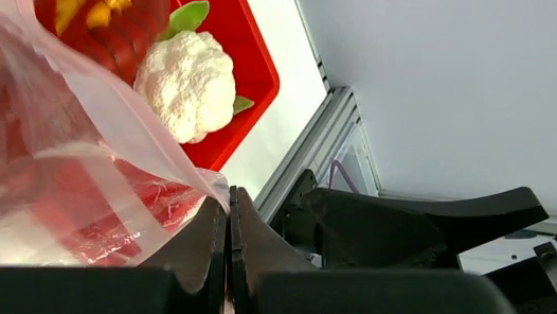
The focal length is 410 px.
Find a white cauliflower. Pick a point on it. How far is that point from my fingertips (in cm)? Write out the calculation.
Where the fingertips would meet: pixel (231, 192), depth ≈ 14.9 cm
White cauliflower: pixel (184, 76), depth ≈ 37.3 cm
Forward = object depth − fingertip depth = 37.3 − 14.9 = 22.4 cm
Right of the fingertips ≈ -4.5 cm
Down from the fingertips ≈ -7.5 cm
Straight-line distance = √(forward² + right² + down²) = √(22.4² + (-4.5)² + (-7.5)²) = 24.0 cm
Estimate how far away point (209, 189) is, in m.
0.135
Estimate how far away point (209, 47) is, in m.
0.406
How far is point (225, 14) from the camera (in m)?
0.442
